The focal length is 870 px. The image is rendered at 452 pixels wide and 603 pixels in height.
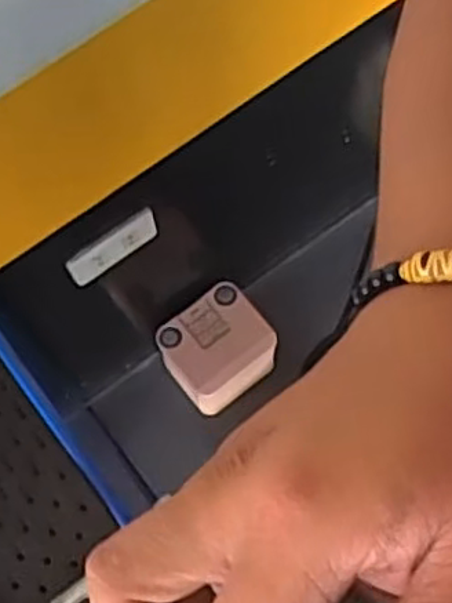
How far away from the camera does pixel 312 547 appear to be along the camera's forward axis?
8.09 inches

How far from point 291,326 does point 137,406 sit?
41.5cm

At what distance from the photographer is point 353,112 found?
132.2cm

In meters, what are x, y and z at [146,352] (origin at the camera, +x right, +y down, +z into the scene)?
(-0.131, 0.085, 1.428)

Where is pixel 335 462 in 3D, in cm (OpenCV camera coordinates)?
(2.7, 4.0, 21.5)

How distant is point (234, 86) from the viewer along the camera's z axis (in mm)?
918

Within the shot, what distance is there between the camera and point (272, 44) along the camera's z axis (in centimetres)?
89.9

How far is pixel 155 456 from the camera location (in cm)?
136.7

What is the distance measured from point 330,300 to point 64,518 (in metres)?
1.226

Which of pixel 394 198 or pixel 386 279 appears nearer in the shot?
pixel 386 279

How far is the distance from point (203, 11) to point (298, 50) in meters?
0.187

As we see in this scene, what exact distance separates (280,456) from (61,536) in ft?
0.955

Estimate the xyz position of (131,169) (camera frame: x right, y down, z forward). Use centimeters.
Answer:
(-9.9, -13.7, 91.5)

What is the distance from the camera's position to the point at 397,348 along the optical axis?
24.5 cm

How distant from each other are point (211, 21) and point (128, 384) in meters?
0.739

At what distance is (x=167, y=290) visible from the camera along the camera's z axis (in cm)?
136.1

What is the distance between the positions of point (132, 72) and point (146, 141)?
104mm

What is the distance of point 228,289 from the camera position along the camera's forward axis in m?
1.371

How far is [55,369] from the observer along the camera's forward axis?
4.316 feet
